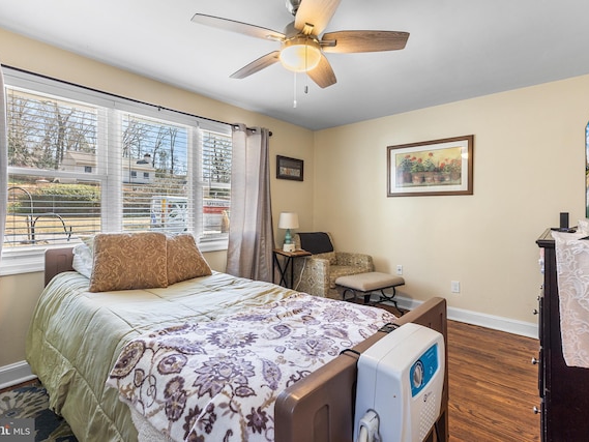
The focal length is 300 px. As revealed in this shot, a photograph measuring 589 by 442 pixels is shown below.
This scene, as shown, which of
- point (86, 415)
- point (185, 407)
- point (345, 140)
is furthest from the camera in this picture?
point (345, 140)

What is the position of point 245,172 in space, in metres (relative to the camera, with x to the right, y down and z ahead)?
(-0.55, -0.55, 3.44)

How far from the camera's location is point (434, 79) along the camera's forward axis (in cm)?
271

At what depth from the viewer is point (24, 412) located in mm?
1774

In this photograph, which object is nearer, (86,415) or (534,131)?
(86,415)

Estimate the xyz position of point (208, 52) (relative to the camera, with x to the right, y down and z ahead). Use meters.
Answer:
(-0.65, -1.28, 2.30)

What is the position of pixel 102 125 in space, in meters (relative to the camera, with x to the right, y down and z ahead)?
(-1.60, -0.79, 2.52)

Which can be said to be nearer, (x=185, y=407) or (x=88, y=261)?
(x=185, y=407)

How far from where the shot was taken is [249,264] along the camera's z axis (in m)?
3.40

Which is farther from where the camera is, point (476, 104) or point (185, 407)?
point (476, 104)

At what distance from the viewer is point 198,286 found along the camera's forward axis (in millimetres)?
2131

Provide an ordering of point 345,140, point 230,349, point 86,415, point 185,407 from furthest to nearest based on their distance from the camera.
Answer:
point 345,140
point 86,415
point 230,349
point 185,407

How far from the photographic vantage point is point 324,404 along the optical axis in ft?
2.32

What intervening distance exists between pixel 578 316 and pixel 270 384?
103 centimetres

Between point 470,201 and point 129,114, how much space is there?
3457 millimetres

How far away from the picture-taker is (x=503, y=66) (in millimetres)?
2478

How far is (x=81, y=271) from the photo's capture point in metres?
2.15

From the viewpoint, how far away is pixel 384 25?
76.5 inches

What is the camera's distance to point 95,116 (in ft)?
8.15

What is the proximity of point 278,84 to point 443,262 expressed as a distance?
2580mm

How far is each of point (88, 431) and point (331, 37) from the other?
7.27 ft

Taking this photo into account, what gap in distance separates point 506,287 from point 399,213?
1.32 m

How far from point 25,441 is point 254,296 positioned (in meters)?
1.29
